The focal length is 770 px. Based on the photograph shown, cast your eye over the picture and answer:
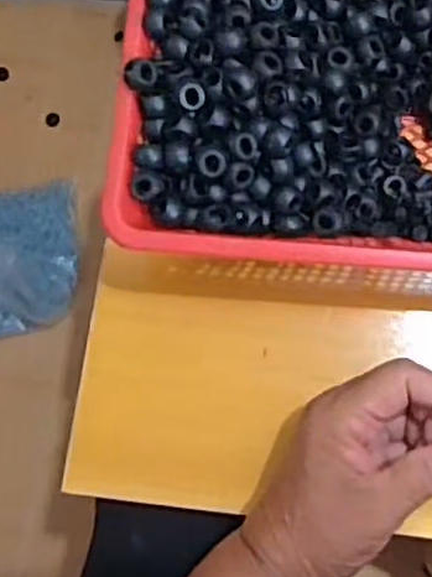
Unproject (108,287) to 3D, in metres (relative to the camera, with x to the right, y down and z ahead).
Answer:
(-0.064, -0.001, 0.473)

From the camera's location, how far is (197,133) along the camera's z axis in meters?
0.41

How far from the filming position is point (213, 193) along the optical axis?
1.356ft

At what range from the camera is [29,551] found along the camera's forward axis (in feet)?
3.00

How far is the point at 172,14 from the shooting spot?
0.41m

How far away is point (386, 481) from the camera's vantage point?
0.37 metres

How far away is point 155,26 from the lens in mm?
413

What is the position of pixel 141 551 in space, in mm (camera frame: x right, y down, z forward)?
(-40, 145, 453)

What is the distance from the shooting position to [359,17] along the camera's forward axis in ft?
1.40

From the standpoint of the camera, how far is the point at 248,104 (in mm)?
406

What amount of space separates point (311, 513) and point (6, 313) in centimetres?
66.8

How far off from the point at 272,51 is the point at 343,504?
9.14 inches

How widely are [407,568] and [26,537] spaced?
0.43 m

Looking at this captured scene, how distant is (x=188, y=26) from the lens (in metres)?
0.41

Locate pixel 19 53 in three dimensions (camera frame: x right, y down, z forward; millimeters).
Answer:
(-265, -318, 1044)
